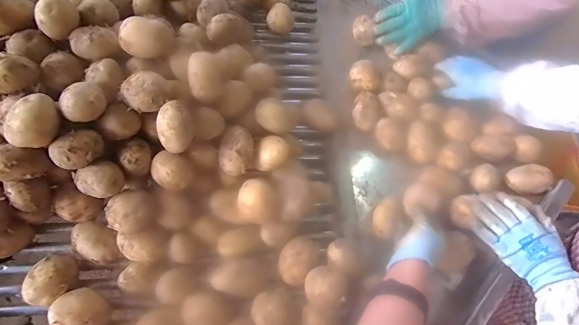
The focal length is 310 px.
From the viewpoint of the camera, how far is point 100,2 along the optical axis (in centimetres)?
51.4

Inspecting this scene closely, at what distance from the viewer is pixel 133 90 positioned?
46.3 cm

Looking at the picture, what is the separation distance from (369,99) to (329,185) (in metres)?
0.194

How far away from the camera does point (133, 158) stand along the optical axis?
48.1 centimetres

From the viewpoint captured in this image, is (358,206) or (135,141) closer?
(135,141)

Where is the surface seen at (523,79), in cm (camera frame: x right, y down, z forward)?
(45.0, -16.0, 60.3)

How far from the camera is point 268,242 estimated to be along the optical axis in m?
0.519

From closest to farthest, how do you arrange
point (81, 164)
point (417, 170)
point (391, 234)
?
point (81, 164), point (391, 234), point (417, 170)

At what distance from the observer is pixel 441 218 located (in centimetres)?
56.3

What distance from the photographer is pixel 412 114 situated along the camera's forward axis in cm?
63.9

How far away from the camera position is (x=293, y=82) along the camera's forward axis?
2.210 ft

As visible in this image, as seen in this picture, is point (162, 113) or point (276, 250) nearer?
point (162, 113)

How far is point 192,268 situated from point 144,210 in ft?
0.390

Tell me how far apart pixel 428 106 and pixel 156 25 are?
52.7 centimetres

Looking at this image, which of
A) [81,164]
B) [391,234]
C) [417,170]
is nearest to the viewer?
[81,164]

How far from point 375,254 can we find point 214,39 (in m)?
0.498

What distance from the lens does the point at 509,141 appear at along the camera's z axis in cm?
62.4

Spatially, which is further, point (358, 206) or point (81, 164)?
point (358, 206)

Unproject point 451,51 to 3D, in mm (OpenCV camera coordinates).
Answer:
(350, -240, 677)

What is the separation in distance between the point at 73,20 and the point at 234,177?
344mm

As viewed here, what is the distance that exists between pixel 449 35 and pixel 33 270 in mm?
863

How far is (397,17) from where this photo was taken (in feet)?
2.180

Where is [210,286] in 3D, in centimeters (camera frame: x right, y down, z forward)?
(-12.4, 19.5, 49.2)
